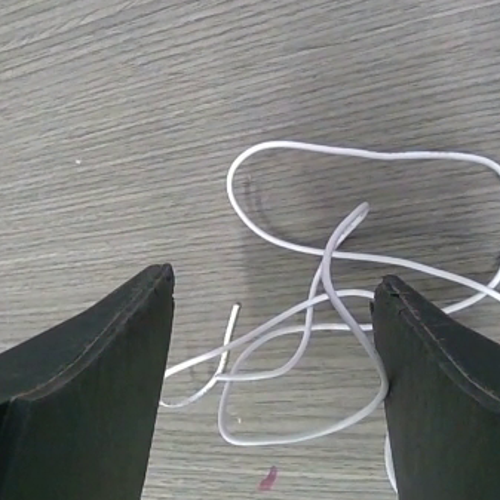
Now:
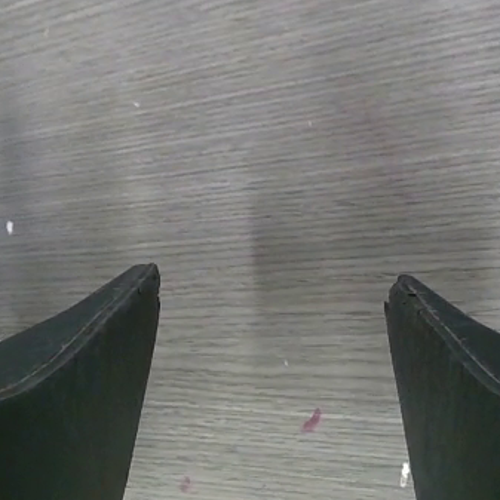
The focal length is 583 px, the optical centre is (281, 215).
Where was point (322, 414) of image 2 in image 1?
[278, 472]
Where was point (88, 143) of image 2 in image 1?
[32, 201]
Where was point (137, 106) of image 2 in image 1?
[78, 163]
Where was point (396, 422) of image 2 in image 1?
[352, 476]
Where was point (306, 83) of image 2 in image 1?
[243, 136]
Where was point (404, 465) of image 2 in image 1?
out of view
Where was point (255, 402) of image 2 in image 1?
[212, 461]
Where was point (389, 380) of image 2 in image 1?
[343, 433]
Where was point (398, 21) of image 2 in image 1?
[330, 71]
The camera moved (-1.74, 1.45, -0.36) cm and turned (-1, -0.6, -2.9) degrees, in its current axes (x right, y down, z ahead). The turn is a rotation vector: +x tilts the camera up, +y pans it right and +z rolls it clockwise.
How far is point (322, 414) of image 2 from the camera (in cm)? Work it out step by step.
In image 1: (278, 472)
Lens distortion: small
Without the rotation = (278, 472) rotated by (1, 0.6, 2.9) degrees = (271, 460)
Disparity in x = 271 - 322 = -51 px
Pixels from centre = 271 - 281 = -10 px
Depth = (focal length * move right - pixels from centre * move ahead) / disparity = (583 * (-1.74) - (-10) * (-0.36)) / (-51) = (-1014.42 - 3.6) / (-51) = -1018.02 / (-51) = 20.0 cm
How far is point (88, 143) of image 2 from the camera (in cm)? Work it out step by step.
In image 1: (32, 201)
Lens distortion: small
Without the rotation = (32, 201) rotated by (1, 0.6, 2.9) degrees = (40, 179)
Disparity in x = 40 - 88 = -48 px
Pixels from centre = 40 - 281 = -241 px
Depth = (focal length * move right - pixels from centre * move ahead) / disparity = (583 * (-1.74) - (-241) * (-0.36)) / (-48) = (-1014.42 - 86.76) / (-48) = -1101.18 / (-48) = 22.9 cm
